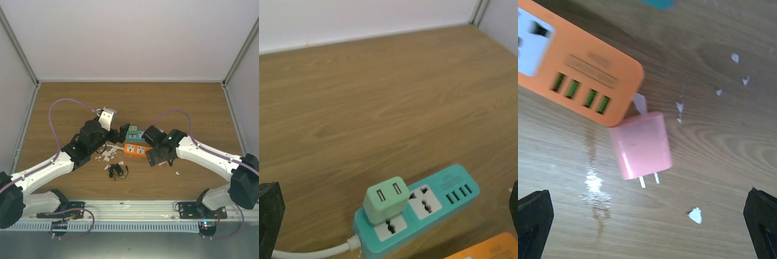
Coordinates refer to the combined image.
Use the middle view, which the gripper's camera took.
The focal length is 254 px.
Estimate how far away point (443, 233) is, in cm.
30.3
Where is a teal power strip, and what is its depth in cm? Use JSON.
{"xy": [421, 207], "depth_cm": 28.9}
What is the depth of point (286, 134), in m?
0.363
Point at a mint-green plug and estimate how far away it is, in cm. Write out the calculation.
Pixel: (386, 200)
Endpoints: (364, 210), (408, 190)
Size in pixels = √((408 - 364)² + (210 - 190)²) = 48 px
Actual size ≈ 4.8 cm
Depth = focal length · actual size / size in pixels = 254 · 4.8 / 48 = 25.4 cm
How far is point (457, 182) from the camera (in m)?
0.322
